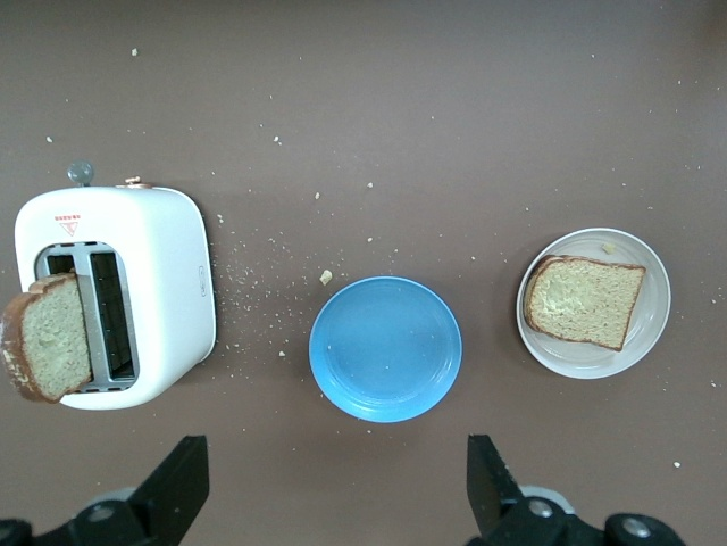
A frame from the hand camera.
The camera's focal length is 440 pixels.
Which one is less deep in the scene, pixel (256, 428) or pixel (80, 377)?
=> Pixel (80, 377) is the nearer one.
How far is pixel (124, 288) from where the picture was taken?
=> Estimated at 417 mm.
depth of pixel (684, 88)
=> I'd estimate 536 mm.
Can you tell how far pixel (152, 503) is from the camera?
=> Roughly 113 mm from the viewpoint.
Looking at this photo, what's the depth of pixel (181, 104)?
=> That's 544 mm.
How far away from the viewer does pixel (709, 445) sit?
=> Approximately 609 mm.
